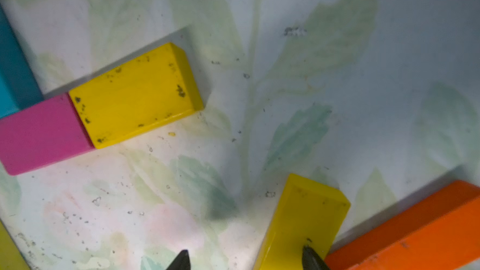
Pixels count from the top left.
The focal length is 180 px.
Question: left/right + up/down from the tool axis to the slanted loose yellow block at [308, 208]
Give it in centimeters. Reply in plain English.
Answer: Relative to where the gripper currently aims, the slanted loose yellow block at [308, 208] lies 3.3 cm to the right and 2.4 cm up.

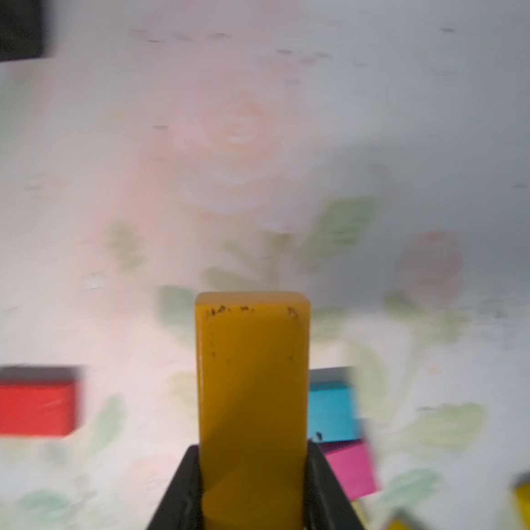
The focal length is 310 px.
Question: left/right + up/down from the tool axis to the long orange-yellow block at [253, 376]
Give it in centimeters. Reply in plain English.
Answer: Relative to where the gripper currently aims, the long orange-yellow block at [253, 376] lies 0.2 cm to the right and 3.3 cm up.

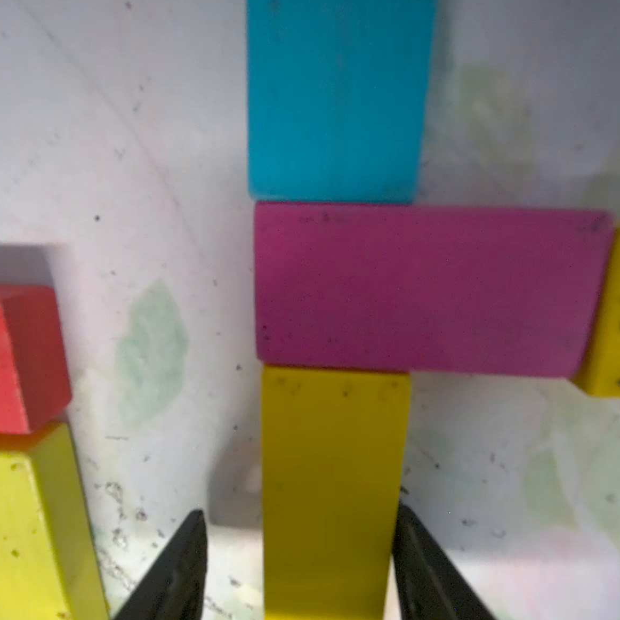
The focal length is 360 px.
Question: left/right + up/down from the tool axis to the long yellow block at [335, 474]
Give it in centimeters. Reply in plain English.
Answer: Relative to where the gripper currently aims, the long yellow block at [335, 474] lies 1.0 cm to the right and 2.6 cm up.

